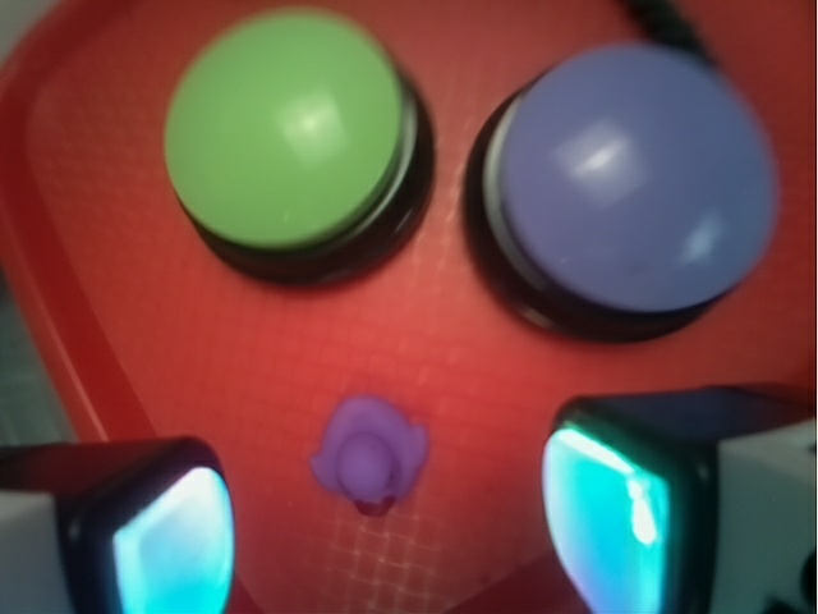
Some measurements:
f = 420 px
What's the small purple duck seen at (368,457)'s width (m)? ~0.032 m
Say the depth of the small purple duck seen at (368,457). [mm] ~117 mm
